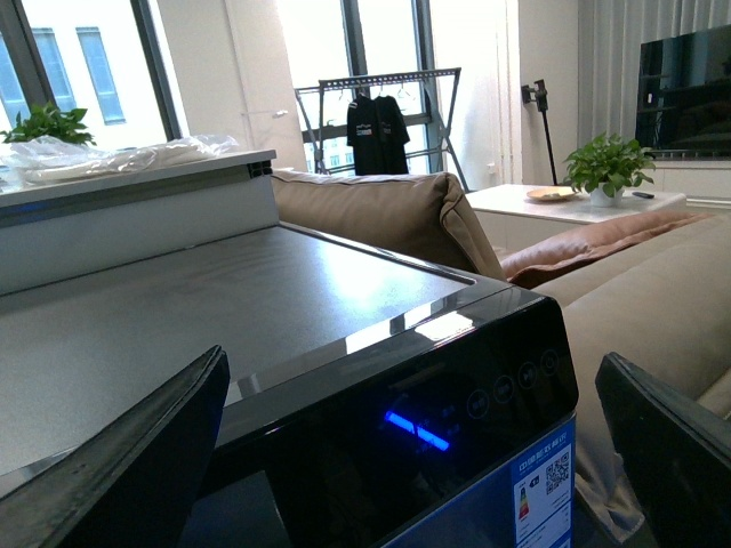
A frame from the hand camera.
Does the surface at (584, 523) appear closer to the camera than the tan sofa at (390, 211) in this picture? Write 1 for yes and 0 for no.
1
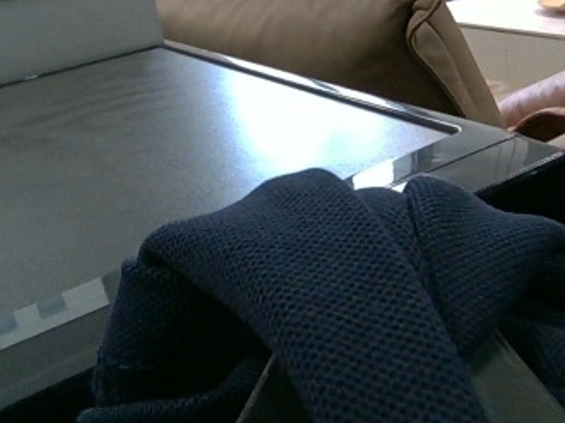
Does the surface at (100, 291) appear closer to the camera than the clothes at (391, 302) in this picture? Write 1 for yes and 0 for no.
0
